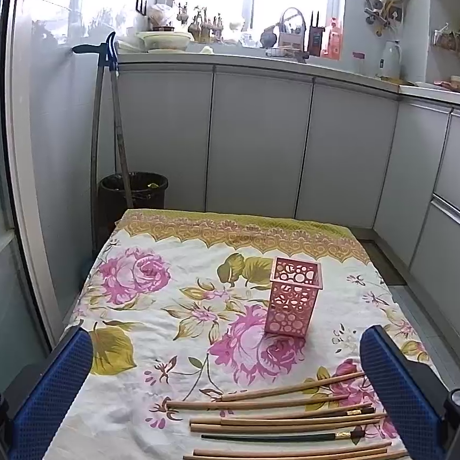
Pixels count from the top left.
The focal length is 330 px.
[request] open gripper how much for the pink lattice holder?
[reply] Roughly 6.8 cm
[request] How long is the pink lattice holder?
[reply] Roughly 12.0 cm
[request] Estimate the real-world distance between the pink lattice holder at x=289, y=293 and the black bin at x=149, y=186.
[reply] Roughly 78.1 cm
